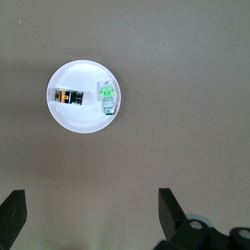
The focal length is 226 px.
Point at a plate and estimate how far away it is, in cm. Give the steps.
Location: (82, 122)
Opposite edges: (46, 96), (120, 96)
Size in pixels = 120 - 46 = 74 px
Real size ≈ 18.5 cm
Depth = focal length · real size / size in pixels = 226 · 18.5 / 74 = 56.5 cm
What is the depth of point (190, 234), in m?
0.10
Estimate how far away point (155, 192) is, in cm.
64.3
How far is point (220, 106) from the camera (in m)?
0.58
